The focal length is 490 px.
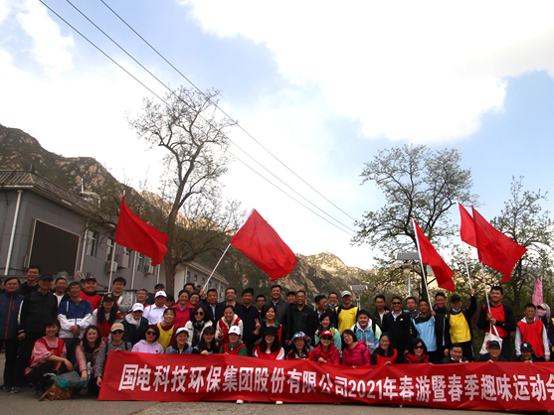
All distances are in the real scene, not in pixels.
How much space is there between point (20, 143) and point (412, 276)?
6806 cm

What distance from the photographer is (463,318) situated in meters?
8.80

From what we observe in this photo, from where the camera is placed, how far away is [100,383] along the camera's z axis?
25.1 ft

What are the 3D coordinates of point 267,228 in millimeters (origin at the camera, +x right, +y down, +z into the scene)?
(-202, 469, 10910)

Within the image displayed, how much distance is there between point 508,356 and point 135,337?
643cm

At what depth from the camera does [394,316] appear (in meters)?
9.25

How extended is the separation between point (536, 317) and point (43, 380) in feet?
26.2

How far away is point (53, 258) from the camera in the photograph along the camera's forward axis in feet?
92.9

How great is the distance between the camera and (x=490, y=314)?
8.55m

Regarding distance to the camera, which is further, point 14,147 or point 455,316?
point 14,147

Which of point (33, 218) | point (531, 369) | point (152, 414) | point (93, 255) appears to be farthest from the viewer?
point (93, 255)

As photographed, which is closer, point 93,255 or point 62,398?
point 62,398

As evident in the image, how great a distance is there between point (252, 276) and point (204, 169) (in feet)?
25.2

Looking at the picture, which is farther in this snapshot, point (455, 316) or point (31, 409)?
point (455, 316)

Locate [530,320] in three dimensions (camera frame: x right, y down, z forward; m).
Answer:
(4.44, 1.98, 8.33)

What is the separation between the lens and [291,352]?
8603 mm

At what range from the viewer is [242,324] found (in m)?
8.92

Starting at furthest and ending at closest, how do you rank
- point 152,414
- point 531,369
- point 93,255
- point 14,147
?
point 14,147 → point 93,255 → point 531,369 → point 152,414

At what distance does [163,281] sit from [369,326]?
3861cm

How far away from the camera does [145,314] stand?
29.5ft

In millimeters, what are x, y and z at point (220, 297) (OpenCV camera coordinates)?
(-6910, 11144, 62100)

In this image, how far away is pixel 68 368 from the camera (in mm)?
7771

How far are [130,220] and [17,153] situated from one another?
73.1 meters
